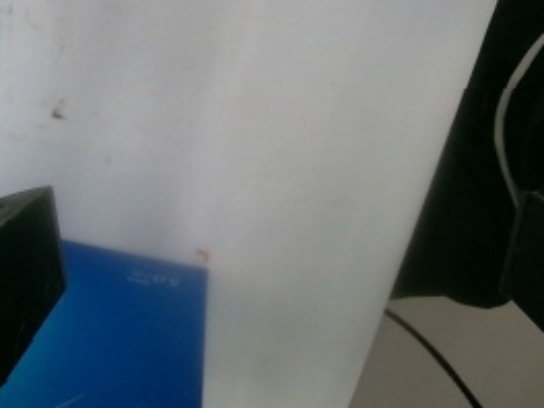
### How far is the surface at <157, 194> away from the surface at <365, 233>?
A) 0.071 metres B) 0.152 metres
B)

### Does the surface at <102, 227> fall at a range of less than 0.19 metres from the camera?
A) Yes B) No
B)

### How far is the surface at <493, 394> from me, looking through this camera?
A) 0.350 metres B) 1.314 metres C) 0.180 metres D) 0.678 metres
B)

